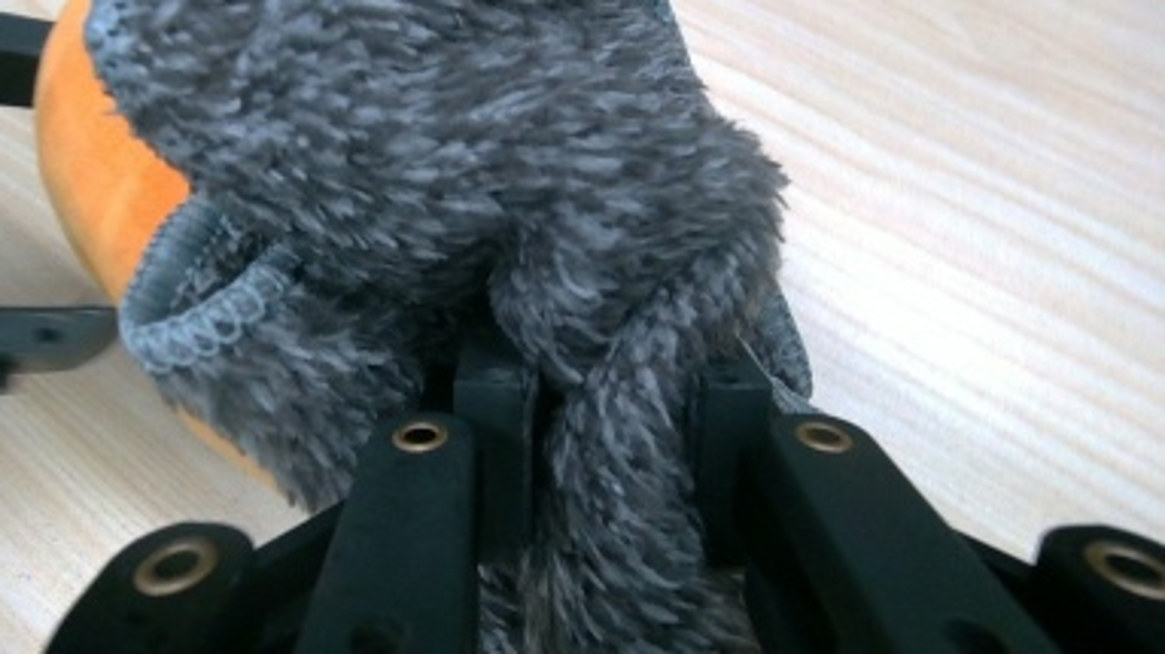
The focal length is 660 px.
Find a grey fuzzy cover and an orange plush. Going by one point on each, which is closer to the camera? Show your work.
Grey fuzzy cover: pixel (409, 89), depth ~ 7.2 cm
Orange plush: pixel (114, 190), depth ~ 10.1 cm
Comparison: 7.2 < 10.1
Closer to the camera: grey fuzzy cover
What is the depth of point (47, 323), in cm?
13.1
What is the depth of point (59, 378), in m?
0.199
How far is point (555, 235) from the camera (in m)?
0.075
